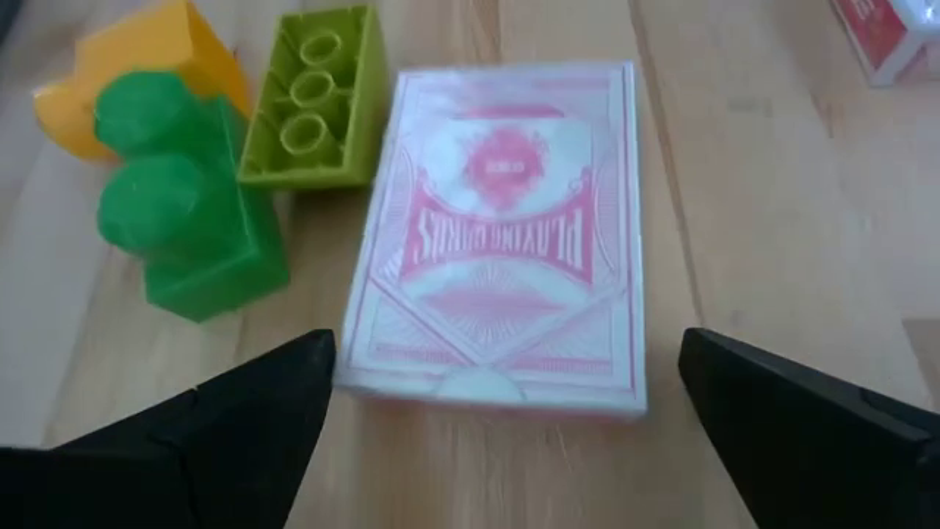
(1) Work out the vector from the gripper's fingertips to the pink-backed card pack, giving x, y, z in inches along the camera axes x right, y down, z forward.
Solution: [-0.2, -0.4, -0.2]
